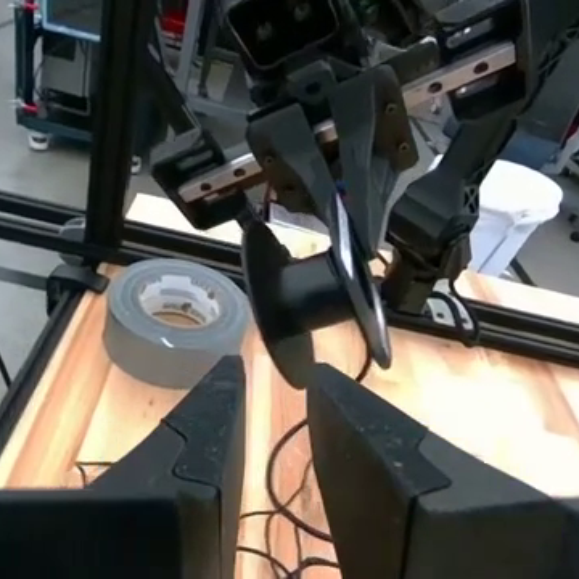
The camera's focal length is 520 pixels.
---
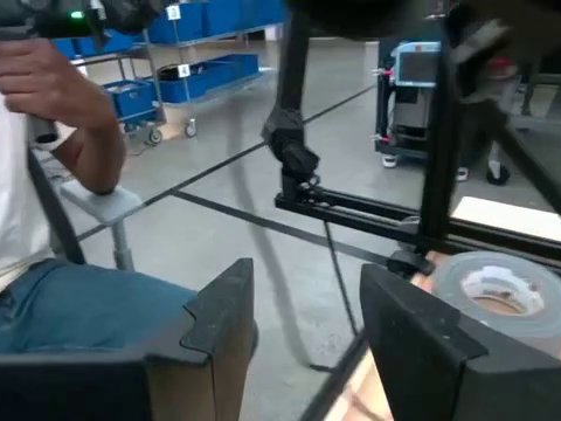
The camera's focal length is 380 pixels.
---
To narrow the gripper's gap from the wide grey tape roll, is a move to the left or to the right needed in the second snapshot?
right
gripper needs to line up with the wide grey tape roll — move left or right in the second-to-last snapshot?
left
